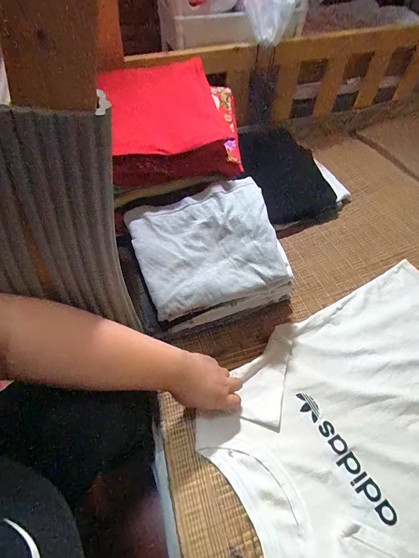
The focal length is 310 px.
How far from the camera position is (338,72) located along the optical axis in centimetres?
81.2

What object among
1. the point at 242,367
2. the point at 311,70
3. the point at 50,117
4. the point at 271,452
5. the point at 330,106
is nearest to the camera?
the point at 50,117

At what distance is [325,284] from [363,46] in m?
0.66

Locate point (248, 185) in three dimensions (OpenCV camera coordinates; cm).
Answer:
(6.9, -16.6, 53.9)

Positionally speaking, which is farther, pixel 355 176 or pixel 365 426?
pixel 355 176

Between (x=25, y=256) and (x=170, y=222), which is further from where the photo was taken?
(x=170, y=222)

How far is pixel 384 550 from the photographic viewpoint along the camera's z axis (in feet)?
1.25

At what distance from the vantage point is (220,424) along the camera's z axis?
46.0 centimetres

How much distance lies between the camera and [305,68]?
2.503 feet

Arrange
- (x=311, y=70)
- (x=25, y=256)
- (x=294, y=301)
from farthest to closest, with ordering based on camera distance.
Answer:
(x=311, y=70)
(x=294, y=301)
(x=25, y=256)

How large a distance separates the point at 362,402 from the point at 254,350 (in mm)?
188

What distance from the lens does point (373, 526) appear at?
39.7 cm

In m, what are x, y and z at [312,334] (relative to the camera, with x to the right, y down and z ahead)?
(0.187, 0.100, 0.554)

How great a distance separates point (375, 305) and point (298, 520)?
1.257ft

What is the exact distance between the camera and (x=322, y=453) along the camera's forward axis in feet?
1.48

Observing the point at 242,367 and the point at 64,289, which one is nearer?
the point at 64,289

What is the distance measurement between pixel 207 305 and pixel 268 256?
124 millimetres

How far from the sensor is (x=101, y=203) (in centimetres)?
29.5

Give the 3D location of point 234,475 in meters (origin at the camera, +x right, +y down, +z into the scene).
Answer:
(0.034, 0.271, 0.421)

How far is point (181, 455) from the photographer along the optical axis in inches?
16.86

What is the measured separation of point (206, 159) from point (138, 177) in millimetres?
119

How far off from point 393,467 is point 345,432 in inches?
2.89

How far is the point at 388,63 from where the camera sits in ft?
2.74
